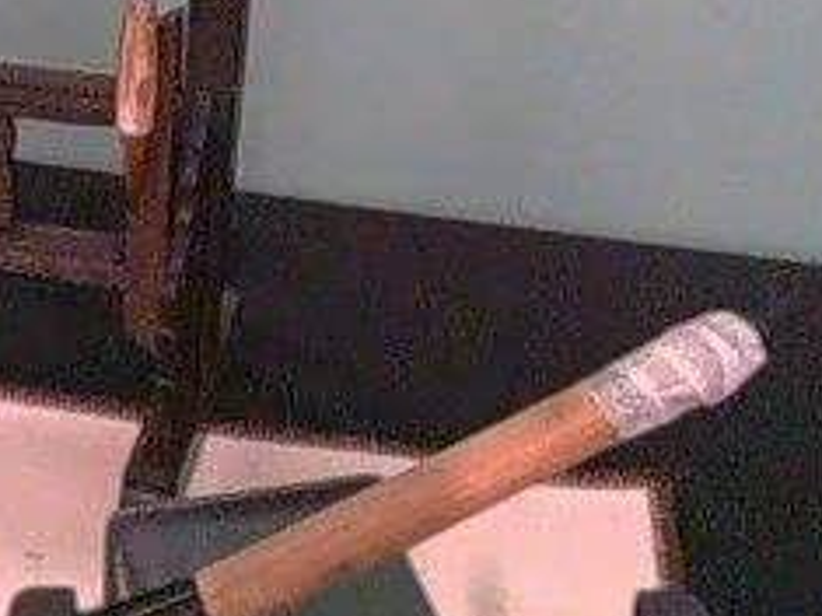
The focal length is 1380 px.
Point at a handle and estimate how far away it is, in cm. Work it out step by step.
Pixel: (708, 355)
Endpoints: (206, 610), (757, 335)
Size in the image = sqrt((757 - 206)^2 + (610 - 335)^2) = 616 px
Actual size ≈ 11.5 cm
Depth = focal length * actual size / size in the image = 1380 * 11.5 / 616 = 25.8 cm
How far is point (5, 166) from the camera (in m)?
0.36
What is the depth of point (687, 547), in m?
0.37
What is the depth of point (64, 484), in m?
0.37
